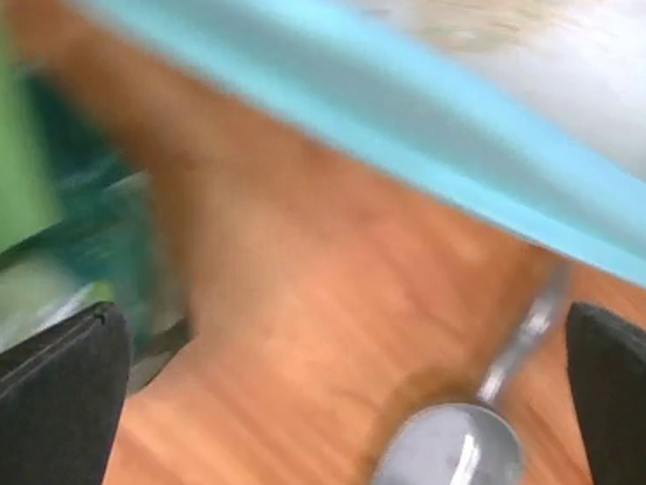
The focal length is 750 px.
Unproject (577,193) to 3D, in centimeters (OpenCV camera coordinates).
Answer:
(10.9, -2.1, 31.5)

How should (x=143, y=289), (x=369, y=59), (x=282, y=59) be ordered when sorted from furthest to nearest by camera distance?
(x=143, y=289) > (x=282, y=59) > (x=369, y=59)

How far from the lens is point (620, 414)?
4.61 inches

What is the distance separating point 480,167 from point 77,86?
23.4cm

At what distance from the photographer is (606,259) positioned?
36.2 cm

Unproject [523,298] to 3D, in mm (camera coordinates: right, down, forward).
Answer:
(125, 35, 461)

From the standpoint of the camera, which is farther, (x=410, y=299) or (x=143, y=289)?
(x=410, y=299)

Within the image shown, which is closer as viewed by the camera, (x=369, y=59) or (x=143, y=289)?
(x=369, y=59)

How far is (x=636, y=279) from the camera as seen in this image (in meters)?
0.36

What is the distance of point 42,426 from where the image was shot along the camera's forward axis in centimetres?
10.9

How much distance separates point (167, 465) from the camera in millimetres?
454

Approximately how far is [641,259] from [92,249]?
0.26 meters

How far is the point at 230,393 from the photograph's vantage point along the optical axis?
0.45 m

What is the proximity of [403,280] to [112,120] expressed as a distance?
194 mm

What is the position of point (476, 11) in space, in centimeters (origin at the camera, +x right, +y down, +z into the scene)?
(9.0, -13.6, 43.2)

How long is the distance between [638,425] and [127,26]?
0.28 metres

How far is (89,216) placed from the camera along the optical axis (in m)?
0.32

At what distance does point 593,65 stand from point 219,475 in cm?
33.7

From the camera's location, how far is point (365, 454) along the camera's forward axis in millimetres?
465

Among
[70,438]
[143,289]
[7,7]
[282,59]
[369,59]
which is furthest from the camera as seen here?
[7,7]

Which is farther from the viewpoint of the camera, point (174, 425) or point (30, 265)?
point (174, 425)

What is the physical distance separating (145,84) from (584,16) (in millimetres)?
262

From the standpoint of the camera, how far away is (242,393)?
453mm
